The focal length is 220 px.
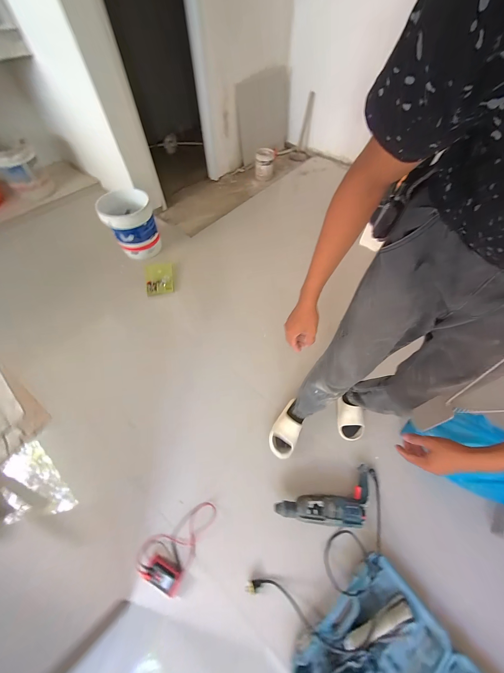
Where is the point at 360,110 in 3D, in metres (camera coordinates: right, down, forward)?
(0.716, -1.492, 1.485)

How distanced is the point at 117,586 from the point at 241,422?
664 mm

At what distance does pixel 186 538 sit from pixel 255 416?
20.14 inches

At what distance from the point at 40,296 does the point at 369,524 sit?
2.168 m

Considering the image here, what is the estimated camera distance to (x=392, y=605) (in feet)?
2.413

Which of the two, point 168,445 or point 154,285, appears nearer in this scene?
point 168,445

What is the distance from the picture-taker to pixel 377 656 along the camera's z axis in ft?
2.243

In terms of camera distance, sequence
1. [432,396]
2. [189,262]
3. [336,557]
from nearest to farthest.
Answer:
[432,396] → [336,557] → [189,262]

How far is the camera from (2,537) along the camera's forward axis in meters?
0.796

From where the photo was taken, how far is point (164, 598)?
720 mm

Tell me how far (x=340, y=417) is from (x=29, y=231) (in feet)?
8.064

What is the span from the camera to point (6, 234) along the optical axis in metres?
1.636

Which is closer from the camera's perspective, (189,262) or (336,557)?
(336,557)

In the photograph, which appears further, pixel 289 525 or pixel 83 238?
pixel 83 238

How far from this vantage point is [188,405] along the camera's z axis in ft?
3.393

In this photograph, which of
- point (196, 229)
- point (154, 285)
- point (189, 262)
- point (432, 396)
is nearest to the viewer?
point (432, 396)

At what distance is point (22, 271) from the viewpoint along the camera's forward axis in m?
1.511

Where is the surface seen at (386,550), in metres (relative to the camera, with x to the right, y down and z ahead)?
(0.498, 0.792, 0.834)

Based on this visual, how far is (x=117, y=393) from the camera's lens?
2.983ft

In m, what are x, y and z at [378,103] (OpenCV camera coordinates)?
(0.131, -0.240, 0.233)

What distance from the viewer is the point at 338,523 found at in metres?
0.801

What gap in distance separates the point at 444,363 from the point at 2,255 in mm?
2456

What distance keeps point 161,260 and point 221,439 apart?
4.209 feet
